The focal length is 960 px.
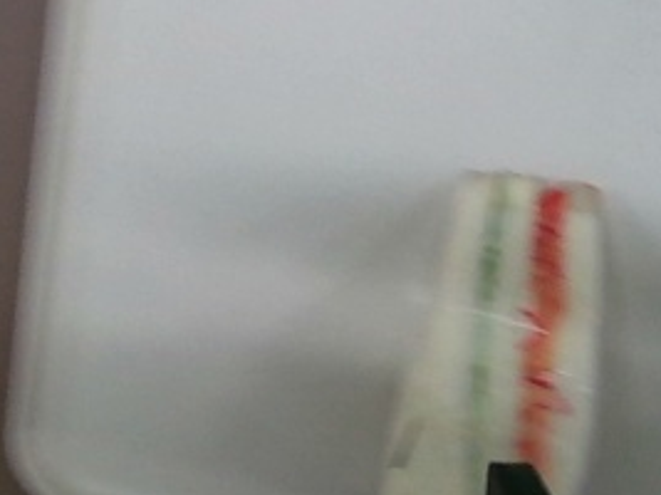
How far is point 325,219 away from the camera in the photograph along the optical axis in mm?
368

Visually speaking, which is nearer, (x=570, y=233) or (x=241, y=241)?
(x=570, y=233)

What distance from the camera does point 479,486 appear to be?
0.997 ft

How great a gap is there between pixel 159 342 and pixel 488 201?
15.0cm

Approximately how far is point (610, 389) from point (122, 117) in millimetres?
213

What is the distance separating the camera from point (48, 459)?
1.331ft

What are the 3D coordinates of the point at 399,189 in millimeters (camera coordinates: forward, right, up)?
(362, 26, 22)

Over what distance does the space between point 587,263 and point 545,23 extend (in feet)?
0.30

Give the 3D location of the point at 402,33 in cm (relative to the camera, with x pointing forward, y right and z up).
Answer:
(34.6, 2.6, 7.8)

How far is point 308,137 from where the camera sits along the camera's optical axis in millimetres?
359

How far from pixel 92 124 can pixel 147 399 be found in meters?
0.12

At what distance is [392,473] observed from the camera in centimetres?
32.6

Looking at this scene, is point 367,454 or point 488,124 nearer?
point 488,124

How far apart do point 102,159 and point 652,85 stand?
20.6 cm

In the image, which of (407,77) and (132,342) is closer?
(407,77)

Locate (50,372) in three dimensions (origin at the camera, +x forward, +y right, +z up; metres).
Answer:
(0.396, -0.116, -0.051)

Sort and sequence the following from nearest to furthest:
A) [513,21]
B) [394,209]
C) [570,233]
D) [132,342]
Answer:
1. [570,233]
2. [513,21]
3. [394,209]
4. [132,342]

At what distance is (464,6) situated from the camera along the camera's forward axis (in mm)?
341

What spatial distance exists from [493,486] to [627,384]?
24.5 centimetres

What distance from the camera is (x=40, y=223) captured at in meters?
0.38

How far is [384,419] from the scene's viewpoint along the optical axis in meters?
0.39

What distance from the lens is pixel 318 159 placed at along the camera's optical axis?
36.1 centimetres

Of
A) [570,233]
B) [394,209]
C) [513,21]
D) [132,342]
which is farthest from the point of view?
[132,342]
